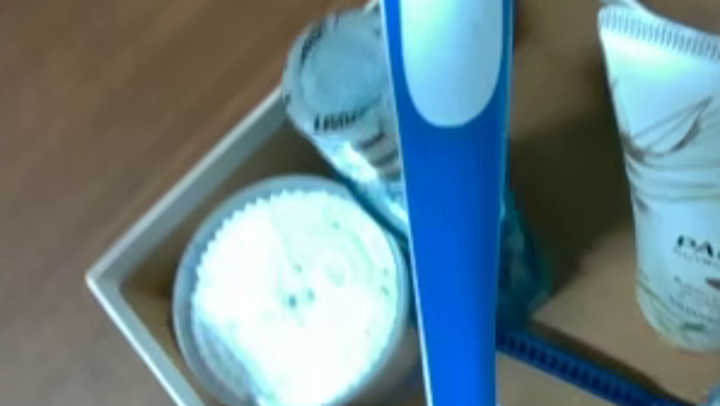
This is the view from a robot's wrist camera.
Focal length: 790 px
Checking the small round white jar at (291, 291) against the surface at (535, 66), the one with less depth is the small round white jar at (291, 291).
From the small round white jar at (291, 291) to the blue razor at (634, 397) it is 13.9 cm.
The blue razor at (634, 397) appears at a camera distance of 29.2 cm.
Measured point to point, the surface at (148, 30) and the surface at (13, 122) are 8.4 cm apart.
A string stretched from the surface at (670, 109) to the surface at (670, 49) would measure 1.4 cm.
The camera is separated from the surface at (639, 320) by 30.1 cm.
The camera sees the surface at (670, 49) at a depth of 11.7 cm.
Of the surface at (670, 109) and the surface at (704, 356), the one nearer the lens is the surface at (670, 109).
